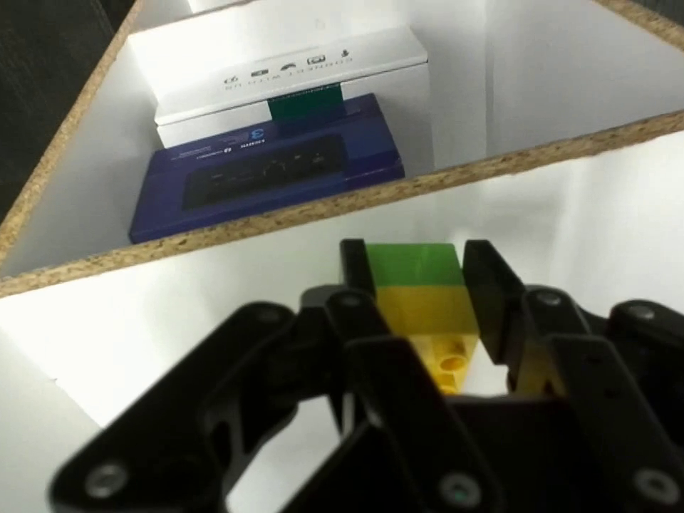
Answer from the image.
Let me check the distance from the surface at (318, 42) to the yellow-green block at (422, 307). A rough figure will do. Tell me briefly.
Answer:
Somewhere around 33 cm.
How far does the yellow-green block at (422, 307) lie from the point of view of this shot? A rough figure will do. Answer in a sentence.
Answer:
I'd estimate 15 cm.
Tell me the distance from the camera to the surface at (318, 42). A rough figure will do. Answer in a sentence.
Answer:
The surface at (318, 42) sits about 42 cm away.
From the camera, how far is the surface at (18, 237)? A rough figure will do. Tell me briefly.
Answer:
21 cm.
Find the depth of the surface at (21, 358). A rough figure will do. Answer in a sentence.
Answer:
It's roughly 19 cm from the lens.
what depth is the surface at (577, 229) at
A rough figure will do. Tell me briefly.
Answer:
Close to 20 cm.
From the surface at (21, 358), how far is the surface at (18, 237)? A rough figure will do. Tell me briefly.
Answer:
Estimated: 5 cm.
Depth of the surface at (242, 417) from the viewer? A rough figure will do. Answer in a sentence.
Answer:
That's 10 cm.
